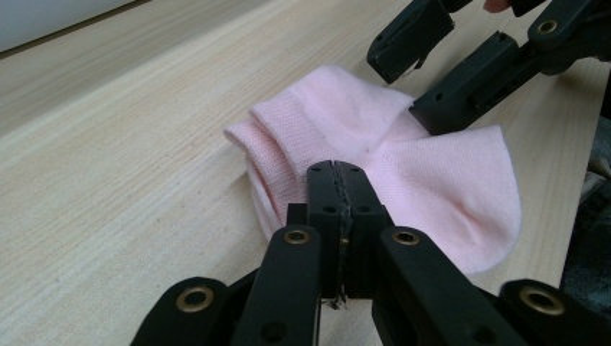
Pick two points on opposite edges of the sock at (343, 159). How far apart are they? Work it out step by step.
Physical span ≈ 9.2 cm
Edges: (231, 140), (517, 190)
Span in pixels = √((517 - 231)² + (190 - 140)²) = 290 px
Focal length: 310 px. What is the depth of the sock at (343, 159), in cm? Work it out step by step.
Distance from the camera = focal length × physical span / span in pixels = 310 × 9.2 / 290 = 9.8 cm
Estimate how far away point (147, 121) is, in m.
0.137
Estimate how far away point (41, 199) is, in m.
0.112
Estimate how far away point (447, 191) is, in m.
0.100
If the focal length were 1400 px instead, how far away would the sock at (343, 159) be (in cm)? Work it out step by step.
Distance from the camera = focal length × physical span / span in pixels = 1400 × 9.2 / 290 = 44.4 cm
